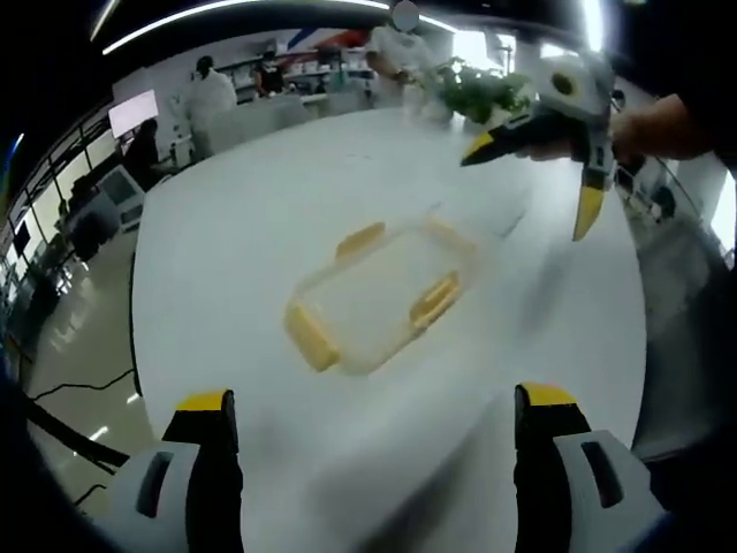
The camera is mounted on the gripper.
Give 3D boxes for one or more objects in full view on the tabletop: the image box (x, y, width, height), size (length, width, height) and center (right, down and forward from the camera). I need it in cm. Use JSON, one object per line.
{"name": "clear plastic container lid", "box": [284, 218, 195, 156], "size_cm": [21.0, 11.4, 3.2], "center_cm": [2.4, -0.5, 22.0]}

